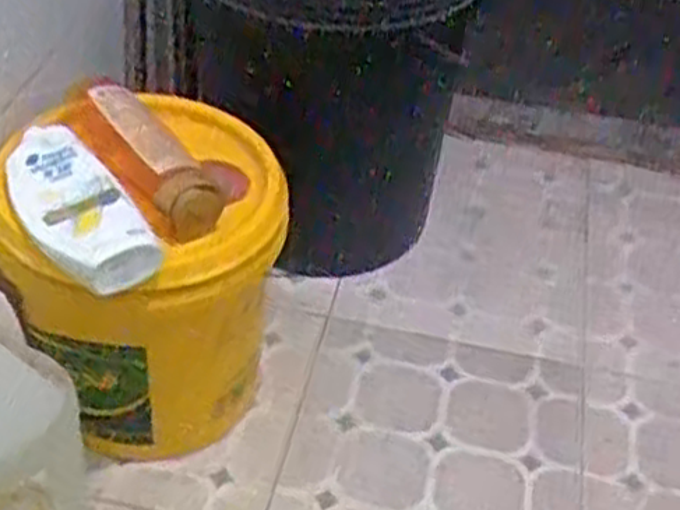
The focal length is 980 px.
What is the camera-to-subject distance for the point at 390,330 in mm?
1129

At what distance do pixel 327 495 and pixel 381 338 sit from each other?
0.218m

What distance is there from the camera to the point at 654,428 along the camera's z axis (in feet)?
3.451

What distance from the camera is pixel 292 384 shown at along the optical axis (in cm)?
103.7

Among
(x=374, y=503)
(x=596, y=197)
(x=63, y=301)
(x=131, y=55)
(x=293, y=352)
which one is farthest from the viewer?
(x=596, y=197)

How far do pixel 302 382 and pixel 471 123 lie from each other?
22.54 inches

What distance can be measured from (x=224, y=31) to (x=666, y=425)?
66.2cm

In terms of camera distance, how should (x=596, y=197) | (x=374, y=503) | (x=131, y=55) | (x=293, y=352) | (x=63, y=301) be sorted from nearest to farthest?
1. (x=63, y=301)
2. (x=374, y=503)
3. (x=293, y=352)
4. (x=131, y=55)
5. (x=596, y=197)

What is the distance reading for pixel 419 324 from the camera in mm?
1139

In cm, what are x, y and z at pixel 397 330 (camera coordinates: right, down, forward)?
(6.6, 8.7, 113.0)

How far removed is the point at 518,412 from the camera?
106.5 cm

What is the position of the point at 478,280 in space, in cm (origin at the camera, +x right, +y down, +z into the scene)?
(16.4, 3.0, 116.2)

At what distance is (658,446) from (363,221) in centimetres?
43.3

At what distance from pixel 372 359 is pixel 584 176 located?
45.2cm

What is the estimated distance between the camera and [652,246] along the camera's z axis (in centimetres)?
125.6

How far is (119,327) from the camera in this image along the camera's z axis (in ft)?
2.712

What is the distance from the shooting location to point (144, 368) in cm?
87.3

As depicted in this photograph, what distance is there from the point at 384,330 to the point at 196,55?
15.81 inches

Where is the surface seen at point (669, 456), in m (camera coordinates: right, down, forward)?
(0.346, 0.211, 1.027)

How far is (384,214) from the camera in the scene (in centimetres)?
118.9

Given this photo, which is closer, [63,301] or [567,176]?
[63,301]

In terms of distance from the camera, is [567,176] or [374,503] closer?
[374,503]

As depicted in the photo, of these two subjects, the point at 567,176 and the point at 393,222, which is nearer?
the point at 393,222
